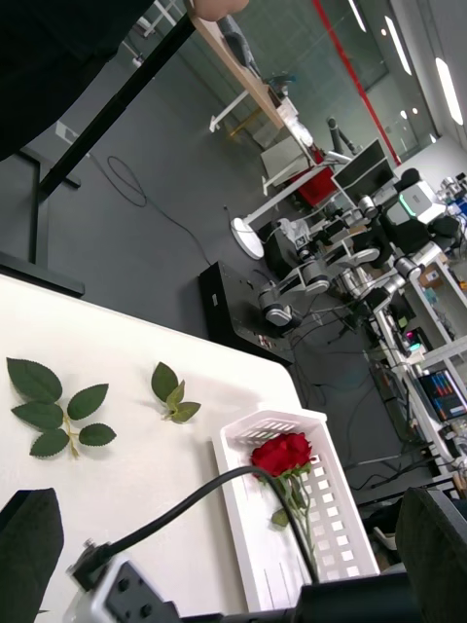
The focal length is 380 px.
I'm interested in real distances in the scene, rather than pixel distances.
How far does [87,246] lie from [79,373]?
59.10 inches

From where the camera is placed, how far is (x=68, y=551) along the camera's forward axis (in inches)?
15.74

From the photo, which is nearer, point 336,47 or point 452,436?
point 452,436

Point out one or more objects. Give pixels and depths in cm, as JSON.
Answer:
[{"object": "red flower", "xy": [283, 453], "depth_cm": 69.8}]

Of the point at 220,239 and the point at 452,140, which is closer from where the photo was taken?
the point at 220,239

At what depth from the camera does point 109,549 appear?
21.0 centimetres

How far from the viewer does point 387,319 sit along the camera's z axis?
10.609 ft

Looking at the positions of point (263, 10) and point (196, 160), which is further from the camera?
point (263, 10)

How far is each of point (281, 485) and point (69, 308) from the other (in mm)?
507

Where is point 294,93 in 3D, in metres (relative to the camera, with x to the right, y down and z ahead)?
(0.891, -3.092, 5.372)

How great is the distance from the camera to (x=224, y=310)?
2341mm

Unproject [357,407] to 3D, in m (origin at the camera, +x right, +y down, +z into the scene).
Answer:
(1.259, 0.957, 3.801)

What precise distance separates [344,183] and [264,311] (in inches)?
53.20

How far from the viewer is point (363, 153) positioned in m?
2.970

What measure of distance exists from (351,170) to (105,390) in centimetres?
302.3

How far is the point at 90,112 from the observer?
2603mm

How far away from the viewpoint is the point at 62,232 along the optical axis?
1799 millimetres

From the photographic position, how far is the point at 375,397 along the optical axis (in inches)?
174.58
